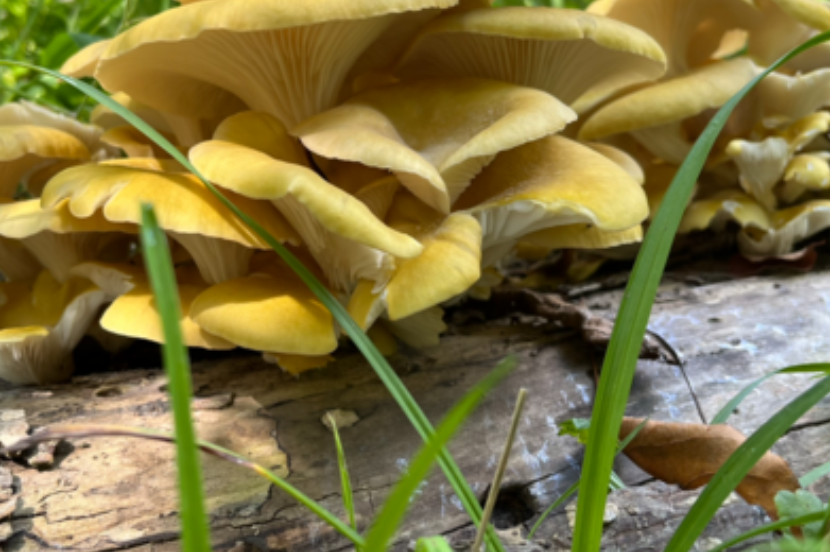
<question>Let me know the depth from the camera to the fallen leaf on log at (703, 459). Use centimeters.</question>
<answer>17 cm or so.</answer>
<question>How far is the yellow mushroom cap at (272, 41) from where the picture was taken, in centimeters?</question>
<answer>It's about 19 cm away.</answer>
